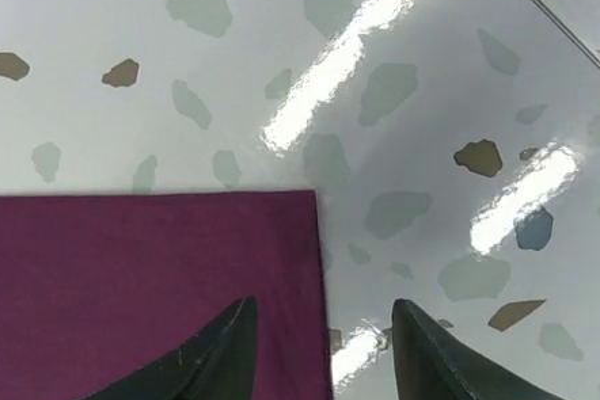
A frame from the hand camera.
- what is distance of the purple cloth at (x=23, y=301) to the camera
- It's roughly 196 millimetres from the lens.
- Do I correct left or right to get aligned with the purple cloth at (x=23, y=301)?
- Left, as far as I can tell.
